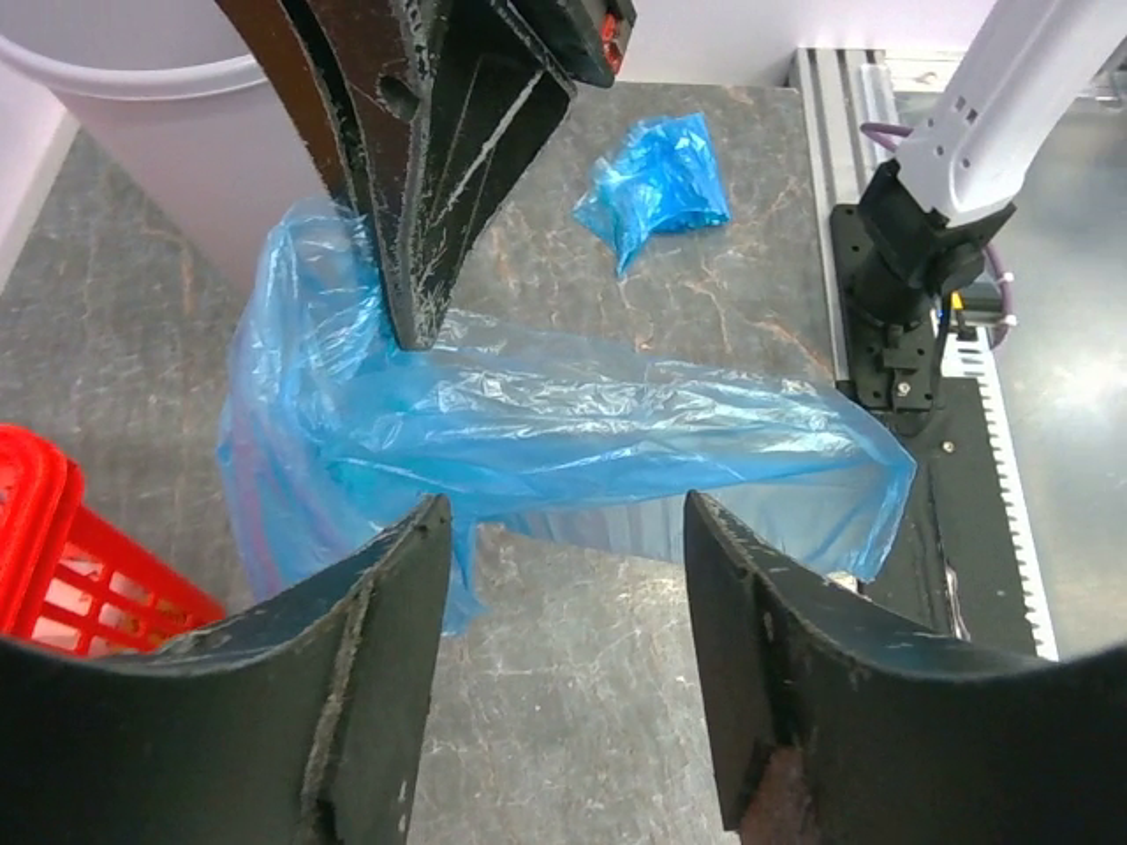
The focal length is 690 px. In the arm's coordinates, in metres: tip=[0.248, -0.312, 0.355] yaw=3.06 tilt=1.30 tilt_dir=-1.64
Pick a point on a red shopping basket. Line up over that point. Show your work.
Red shopping basket: at (83, 594)
Spot straight below the gripper: (595, 670)
Error right in the picture: about -0.228 m
Error up in the picture: about 0.017 m
Picture right, in the arm's axes = (cos(yaw), sin(yaw)) = (cos(3.06), sin(3.06)) = (-0.997, 0.082)
Picture up, in the arm's axes = (-sin(yaw), cos(yaw)) = (-0.082, -0.997)
Move = error right * picture right + error up * picture up = -0.228 * (-0.997, 0.082) + 0.017 * (-0.082, -0.997) = (0.226, -0.036) m
Goal = tip + move = (0.248, -0.312) + (0.226, -0.036) = (0.474, -0.348) m
Distance to move = sqrt(0.226^2 + (-0.036)^2) = 0.229 m
Lined up to begin with (within 0.02 m)? 0.229 >= 0.02, so no
